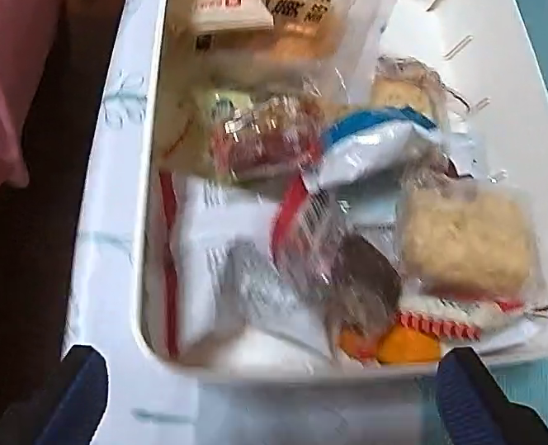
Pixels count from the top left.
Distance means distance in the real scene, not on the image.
| Euclidean distance the spot at pixel (329, 122) to the spot at pixel (502, 289) | 4.8 in. |
| distance from the spot at pixel (399, 326) to the spot at pixel (260, 405) | 3.5 in. |
| camera range to the spot at pixel (10, 305) | 25.6 in. |
| the spot at pixel (483, 316) z-depth | 9.1 in. |
| real distance the spot at pixel (10, 305) to the spot at pixel (483, 316) | 25.2 in. |
